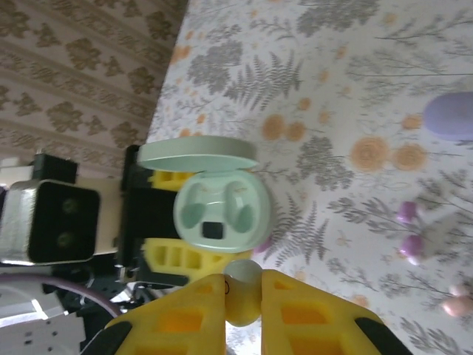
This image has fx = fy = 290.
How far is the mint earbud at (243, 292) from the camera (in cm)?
8.8
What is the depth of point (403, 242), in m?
0.287
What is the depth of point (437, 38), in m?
0.299
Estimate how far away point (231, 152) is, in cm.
11.9
